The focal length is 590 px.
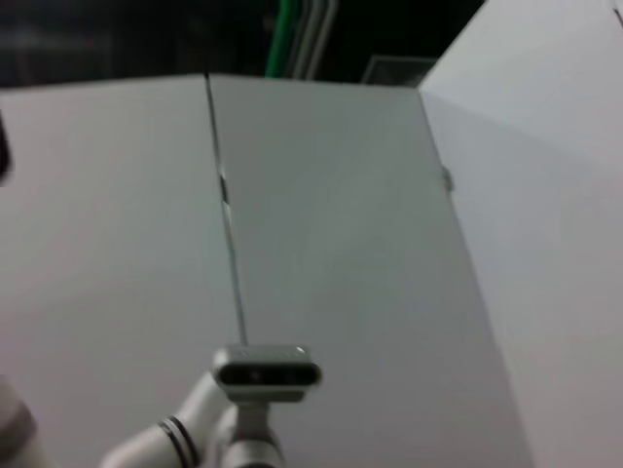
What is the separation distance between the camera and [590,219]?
74.8 centimetres

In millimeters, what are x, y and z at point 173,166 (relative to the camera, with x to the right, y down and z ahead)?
(-214, -103, 877)

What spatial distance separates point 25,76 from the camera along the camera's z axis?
2098mm

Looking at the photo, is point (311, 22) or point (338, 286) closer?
point (338, 286)

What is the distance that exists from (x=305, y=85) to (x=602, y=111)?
1.510 feet

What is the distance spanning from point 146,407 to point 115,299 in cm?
14.6

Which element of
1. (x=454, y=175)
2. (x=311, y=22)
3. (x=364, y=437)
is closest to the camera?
(x=364, y=437)

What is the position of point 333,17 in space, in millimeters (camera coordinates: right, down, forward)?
(60, -850, 2310)

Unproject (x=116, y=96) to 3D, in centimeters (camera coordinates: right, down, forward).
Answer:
(-30.2, -20.9, 89.0)

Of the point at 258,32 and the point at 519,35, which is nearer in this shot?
the point at 519,35

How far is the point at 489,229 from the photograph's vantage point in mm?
919

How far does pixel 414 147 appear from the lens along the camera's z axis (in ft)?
3.30

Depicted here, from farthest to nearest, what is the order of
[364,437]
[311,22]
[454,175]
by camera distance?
[311,22]
[454,175]
[364,437]

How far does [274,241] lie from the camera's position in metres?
0.88

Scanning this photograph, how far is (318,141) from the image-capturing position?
0.96 metres

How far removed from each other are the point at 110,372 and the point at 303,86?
0.54m

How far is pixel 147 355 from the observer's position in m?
0.77

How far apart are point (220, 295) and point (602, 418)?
0.52m

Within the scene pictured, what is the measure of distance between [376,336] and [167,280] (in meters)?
0.31

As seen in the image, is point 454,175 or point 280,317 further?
point 454,175

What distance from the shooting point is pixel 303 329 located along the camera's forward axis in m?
0.84

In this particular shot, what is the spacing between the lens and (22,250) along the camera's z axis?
77.6 centimetres

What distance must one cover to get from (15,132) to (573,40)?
76.1 centimetres
